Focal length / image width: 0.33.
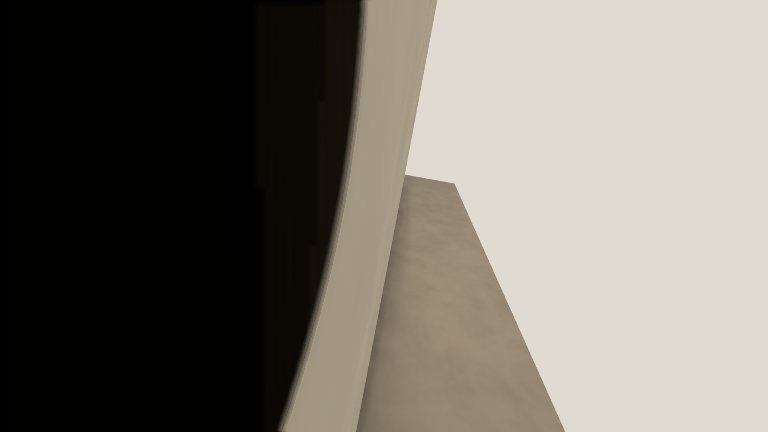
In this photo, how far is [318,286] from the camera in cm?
27.5

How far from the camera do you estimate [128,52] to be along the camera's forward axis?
0.060 m

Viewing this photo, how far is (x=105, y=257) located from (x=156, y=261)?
0.015 m

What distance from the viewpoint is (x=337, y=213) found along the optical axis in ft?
0.983

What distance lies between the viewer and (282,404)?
0.227 m

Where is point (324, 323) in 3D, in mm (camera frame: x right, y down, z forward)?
(-5, 8, 22)

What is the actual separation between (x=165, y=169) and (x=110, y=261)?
2.6 centimetres

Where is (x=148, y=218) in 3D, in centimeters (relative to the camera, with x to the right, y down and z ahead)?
(-6.2, 0.1, 7.3)

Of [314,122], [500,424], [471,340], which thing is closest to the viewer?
[314,122]

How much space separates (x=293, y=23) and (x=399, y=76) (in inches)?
4.49

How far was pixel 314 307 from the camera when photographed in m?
0.275

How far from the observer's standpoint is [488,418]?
4.170ft

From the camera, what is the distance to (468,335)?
5.652 feet

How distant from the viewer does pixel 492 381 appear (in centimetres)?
145.1

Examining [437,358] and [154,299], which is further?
[437,358]

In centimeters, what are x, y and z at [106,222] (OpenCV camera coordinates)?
(-6.2, 0.1, 6.2)

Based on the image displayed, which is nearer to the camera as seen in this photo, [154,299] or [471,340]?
[154,299]

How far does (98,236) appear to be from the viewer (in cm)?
6.1

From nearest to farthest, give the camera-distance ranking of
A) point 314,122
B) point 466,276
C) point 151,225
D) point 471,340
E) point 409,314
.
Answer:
1. point 151,225
2. point 314,122
3. point 471,340
4. point 409,314
5. point 466,276

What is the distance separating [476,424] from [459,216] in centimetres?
261.8

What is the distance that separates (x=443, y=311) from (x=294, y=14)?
196.4 cm

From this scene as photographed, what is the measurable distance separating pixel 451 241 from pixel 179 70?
294.6 centimetres

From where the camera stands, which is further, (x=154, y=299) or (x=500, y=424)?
(x=500, y=424)
